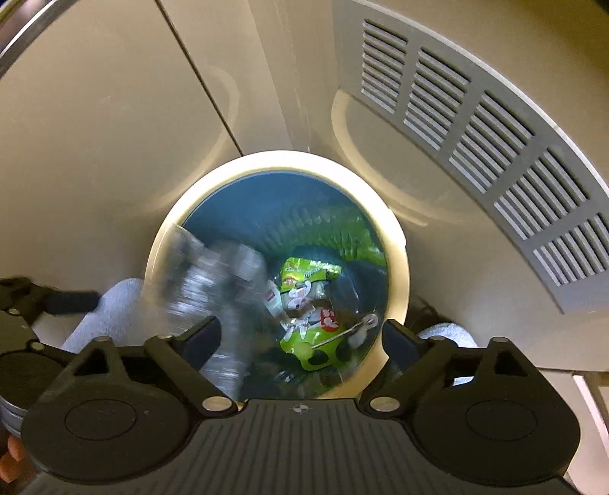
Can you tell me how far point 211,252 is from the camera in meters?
0.402

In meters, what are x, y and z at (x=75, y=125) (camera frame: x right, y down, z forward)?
(-0.186, -0.105, 0.160)

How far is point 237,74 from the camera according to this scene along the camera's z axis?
0.239 m

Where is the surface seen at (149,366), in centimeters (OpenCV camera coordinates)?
(-4.9, 3.6, 7.7)

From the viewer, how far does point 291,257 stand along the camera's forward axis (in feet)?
1.725

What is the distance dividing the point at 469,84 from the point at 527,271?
4.81 inches

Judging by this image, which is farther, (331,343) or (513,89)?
(331,343)

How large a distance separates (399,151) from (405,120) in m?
0.035

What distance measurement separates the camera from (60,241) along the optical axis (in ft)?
0.736

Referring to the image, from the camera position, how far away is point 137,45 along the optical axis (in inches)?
5.80

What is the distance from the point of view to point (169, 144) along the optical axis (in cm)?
25.4

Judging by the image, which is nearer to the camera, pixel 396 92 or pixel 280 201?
pixel 396 92

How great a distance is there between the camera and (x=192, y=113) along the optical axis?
245 mm

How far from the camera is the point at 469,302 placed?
24.8 centimetres

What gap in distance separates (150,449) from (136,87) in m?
0.250

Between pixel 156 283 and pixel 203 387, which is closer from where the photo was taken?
pixel 203 387

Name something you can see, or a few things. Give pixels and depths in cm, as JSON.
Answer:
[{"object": "cream-rimmed bin", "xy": [396, 244], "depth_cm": 25.7}]

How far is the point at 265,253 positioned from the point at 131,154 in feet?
1.050
